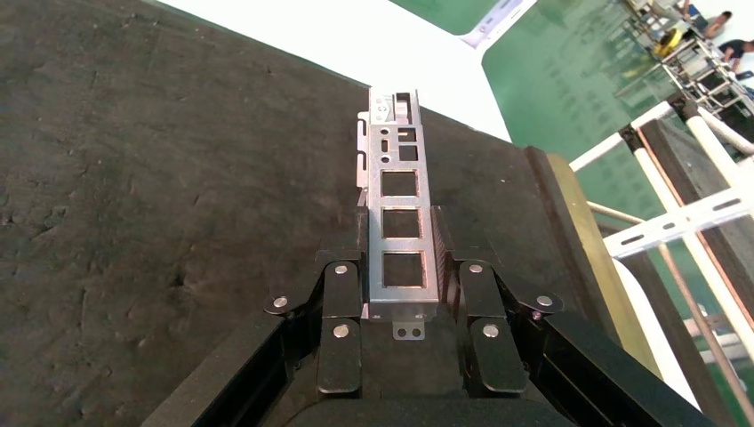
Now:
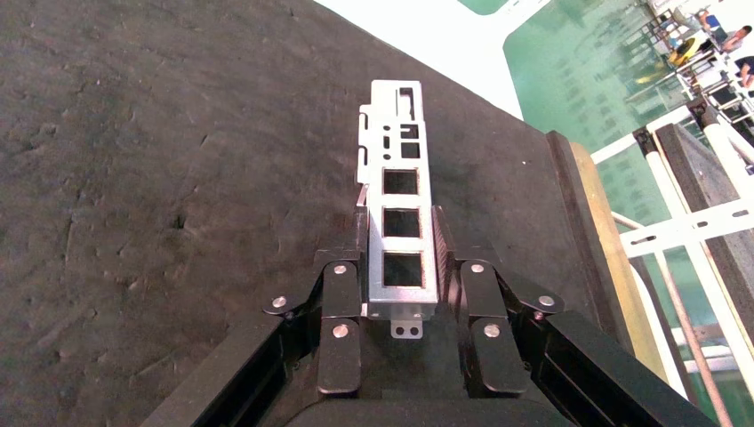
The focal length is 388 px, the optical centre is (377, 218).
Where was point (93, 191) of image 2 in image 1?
[101, 261]
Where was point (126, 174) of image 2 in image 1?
[129, 242]
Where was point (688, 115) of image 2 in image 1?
[670, 109]
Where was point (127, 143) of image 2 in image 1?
[128, 214]
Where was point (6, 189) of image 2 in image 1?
[27, 269]
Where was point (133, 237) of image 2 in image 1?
[139, 298]
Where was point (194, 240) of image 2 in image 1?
[193, 295]
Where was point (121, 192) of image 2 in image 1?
[126, 259]
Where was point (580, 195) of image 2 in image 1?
[560, 205]
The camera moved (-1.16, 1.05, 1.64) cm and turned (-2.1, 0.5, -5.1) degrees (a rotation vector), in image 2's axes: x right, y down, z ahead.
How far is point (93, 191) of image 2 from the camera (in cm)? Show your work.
In image 1: (101, 261)
Lens distortion: small
Corrected for the turn = (101, 261) rotated by (2.1, -0.5, 5.1) degrees = (94, 222)
Disparity in y = 222 - 191 = 31 px
Pixels from centre = 222 - 218 = 4 px
Depth = (focal length * move down - pixels from centre * move ahead) / disparity = (388 * 1.05 - 4 * 1.64) / 31 = (407.4 - 6.56) / 31 = 400.84 / 31 = 12.9 cm
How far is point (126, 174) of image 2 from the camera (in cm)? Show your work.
In image 1: (129, 242)
Lens distortion: small
Corrected for the turn = (129, 242) rotated by (2.1, -0.5, 5.1) degrees = (124, 205)
Disparity in y = 205 - 174 = 31 px
Pixels from centre = 205 - 218 = -13 px
Depth = (focal length * move down - pixels from centre * move ahead) / disparity = (388 * 1.05 - (-13) * 1.64) / 31 = (407.4 - (-21.32)) / 31 = 428.72 / 31 = 13.8 cm
